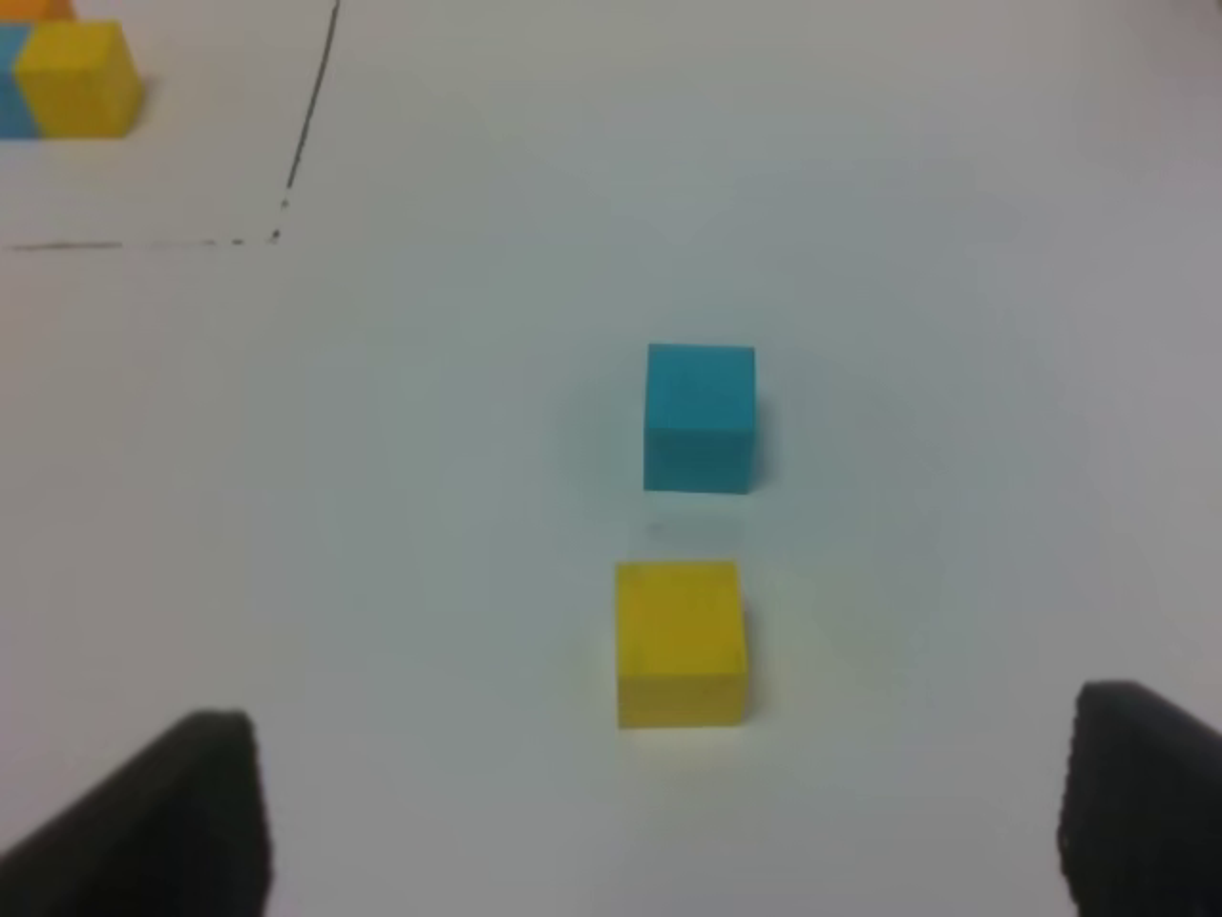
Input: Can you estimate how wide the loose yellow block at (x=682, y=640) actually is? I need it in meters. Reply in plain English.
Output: Just about 0.040 meters.
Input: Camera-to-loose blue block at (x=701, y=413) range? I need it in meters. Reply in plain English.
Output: That's 0.410 meters.
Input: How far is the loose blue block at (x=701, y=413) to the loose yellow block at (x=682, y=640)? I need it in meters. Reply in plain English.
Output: That's roughly 0.090 meters.
